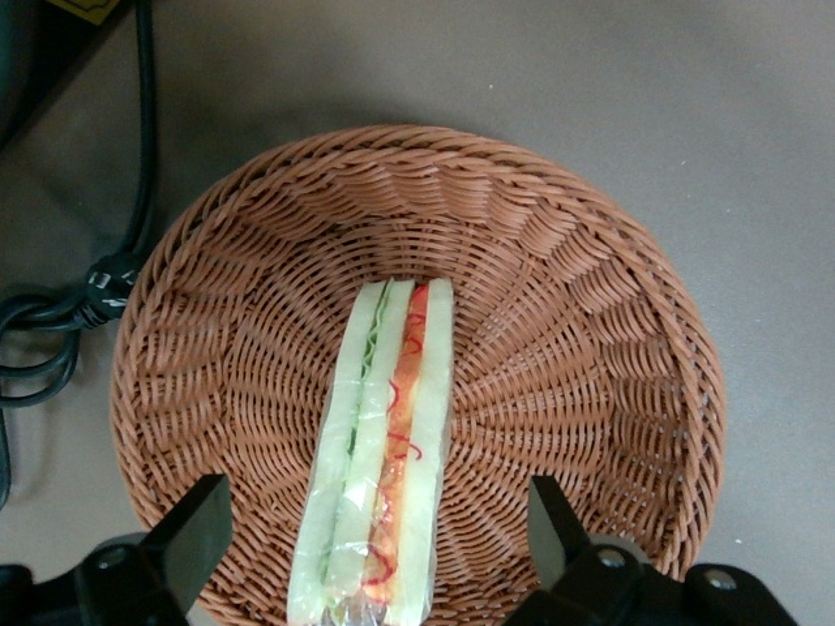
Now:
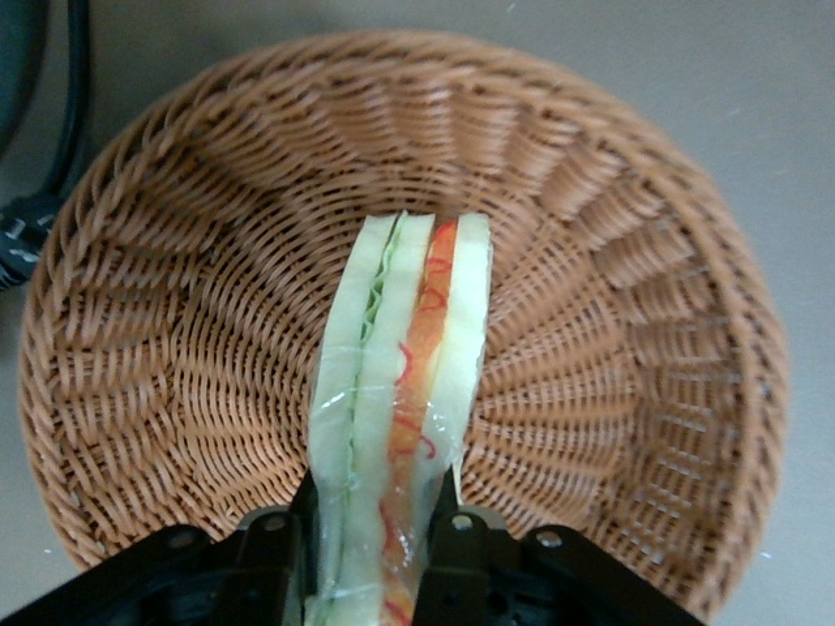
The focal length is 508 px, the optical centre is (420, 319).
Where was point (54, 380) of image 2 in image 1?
[136, 400]
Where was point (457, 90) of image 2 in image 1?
[442, 168]
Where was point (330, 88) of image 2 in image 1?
[345, 169]
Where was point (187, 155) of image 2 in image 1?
[236, 223]
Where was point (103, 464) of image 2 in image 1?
[174, 467]
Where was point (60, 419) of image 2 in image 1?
[141, 431]
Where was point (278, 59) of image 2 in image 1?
[304, 150]
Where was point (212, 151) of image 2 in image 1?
[254, 218]
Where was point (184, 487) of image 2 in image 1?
[236, 485]
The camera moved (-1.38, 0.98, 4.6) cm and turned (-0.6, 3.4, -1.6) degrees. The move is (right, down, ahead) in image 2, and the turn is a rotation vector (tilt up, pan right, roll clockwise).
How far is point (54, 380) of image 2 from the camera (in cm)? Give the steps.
Match in image 1: (136, 400)
Lens distortion: small
With the camera's turn undone = (136, 400) rotated by (0.6, -3.4, 1.6) degrees = (93, 389)
Parallax in x = 93 - 54 = 39 px
Pixels from centre = 93 - 420 = -327 px
Depth = (focal length × move right - pixels from centre × move ahead) / parallax = (508 × (-1.38) - (-327) × 4.6) / 39 = (-701.04 - (-1504.2)) / 39 = 803.16 / 39 = 20.6 cm
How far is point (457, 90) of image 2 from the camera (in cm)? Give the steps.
Match in image 1: (442, 168)
Lens distortion: small
With the camera's turn undone = (442, 168) rotated by (0.6, -3.4, 1.6) degrees = (416, 163)
Parallax in y = 163 - 90 = 73 px
Pixels from centre = 163 - 319 = -156 px
Depth = (focal length × move down - pixels from centre × move ahead) / parallax = (508 × 0.98 - (-156) × 4.6) / 73 = (497.84 - (-717.6)) / 73 = 1215.44 / 73 = 16.6 cm
